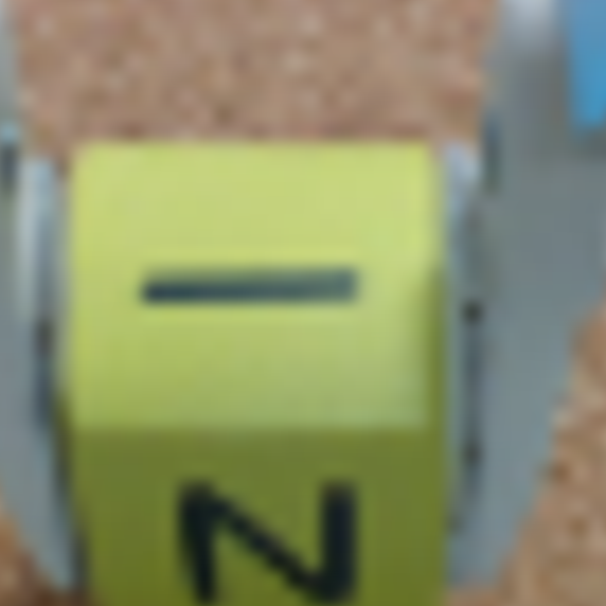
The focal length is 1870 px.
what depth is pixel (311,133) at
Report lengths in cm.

About 27.4 cm

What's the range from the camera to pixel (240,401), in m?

About 0.182 m

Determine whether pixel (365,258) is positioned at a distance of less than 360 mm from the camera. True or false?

True

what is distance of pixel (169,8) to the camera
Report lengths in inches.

About 11.6 in

